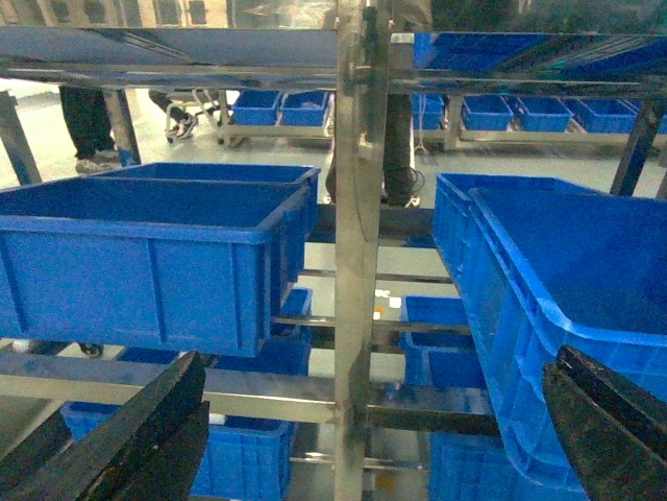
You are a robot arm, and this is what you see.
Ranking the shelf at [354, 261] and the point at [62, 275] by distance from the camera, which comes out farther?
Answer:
I think the point at [62, 275].
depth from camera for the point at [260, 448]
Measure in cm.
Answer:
I'd say 74.2 cm.
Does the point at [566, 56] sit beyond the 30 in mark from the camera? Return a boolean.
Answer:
false
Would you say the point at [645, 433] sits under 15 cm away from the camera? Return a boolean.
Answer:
true
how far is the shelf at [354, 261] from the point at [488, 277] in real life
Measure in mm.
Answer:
Straight line: 232 mm.
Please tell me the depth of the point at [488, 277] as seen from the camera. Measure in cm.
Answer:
It's about 54.1 cm away.
